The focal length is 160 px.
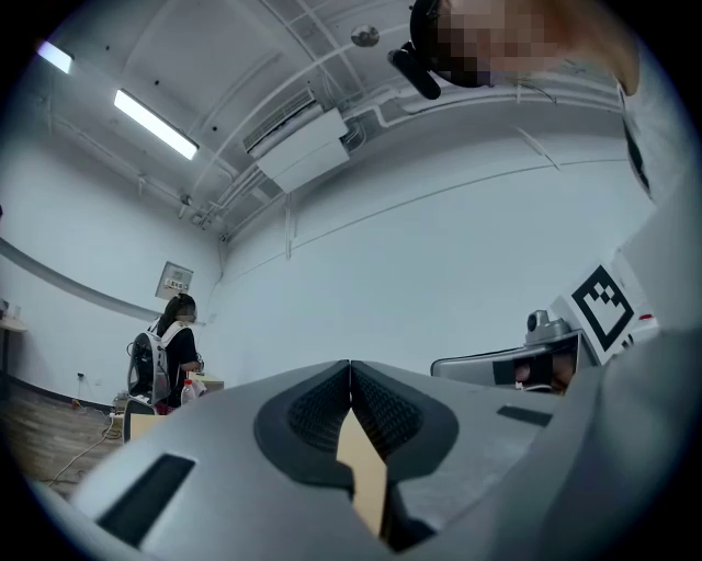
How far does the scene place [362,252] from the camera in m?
1.290

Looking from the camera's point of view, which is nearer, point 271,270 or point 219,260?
point 271,270

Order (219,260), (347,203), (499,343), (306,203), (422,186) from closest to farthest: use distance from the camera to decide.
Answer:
(499,343) < (422,186) < (347,203) < (306,203) < (219,260)

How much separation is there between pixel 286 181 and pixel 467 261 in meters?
1.978

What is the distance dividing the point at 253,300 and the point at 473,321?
6.782 feet

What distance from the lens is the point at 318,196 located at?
1918mm

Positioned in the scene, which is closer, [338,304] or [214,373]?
[338,304]

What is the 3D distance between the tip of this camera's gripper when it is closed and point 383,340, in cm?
95.8

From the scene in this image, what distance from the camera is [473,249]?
92.2 centimetres

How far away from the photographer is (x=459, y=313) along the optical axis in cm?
84.9

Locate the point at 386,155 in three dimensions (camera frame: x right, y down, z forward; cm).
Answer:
(40.5, -145.8, 162.5)

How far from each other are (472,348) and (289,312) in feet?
4.626

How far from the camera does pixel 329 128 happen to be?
3.993ft

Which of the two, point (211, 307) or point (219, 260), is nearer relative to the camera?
point (211, 307)

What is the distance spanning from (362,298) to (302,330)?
580mm

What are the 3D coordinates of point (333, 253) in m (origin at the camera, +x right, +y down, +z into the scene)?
(-0.154, -0.234, 1.420)

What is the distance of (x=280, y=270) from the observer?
1700mm

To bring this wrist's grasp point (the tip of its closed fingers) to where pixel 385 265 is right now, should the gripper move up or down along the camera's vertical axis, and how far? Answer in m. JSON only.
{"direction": "up", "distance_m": 0.159}

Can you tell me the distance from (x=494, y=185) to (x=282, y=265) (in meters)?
2.105

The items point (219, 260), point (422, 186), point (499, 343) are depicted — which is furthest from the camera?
point (219, 260)

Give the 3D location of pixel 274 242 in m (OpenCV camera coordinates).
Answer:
(-0.967, -0.477, 1.945)

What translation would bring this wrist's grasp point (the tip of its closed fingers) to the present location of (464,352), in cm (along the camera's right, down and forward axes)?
(61.4, 34.4, 65.6)

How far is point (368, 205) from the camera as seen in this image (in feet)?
4.780

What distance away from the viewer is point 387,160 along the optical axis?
62.26 inches

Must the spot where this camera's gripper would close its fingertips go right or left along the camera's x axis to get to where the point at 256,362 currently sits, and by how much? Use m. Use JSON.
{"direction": "left", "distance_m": 0.972}

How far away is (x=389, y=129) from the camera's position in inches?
61.86

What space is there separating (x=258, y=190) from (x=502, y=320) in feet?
9.998
